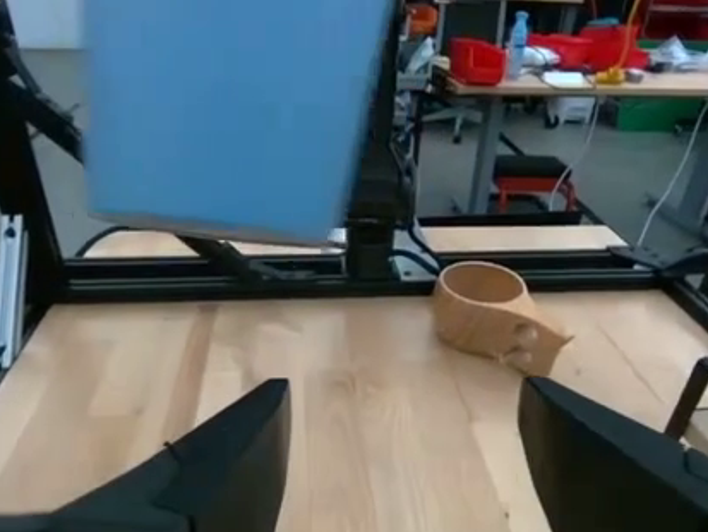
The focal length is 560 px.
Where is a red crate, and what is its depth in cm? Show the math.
Position in the image: (479, 62)
Endpoints: (450, 61), (506, 61)
Size in pixels = 506 − 450 = 56 px
Actual size ≈ 21.8 cm
Depth = focal length × actual size ÷ size in pixels = 560 × 21.8 ÷ 56 = 218.0 cm
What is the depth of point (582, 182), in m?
3.395
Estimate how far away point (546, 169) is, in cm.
265.5
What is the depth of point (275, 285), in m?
0.629
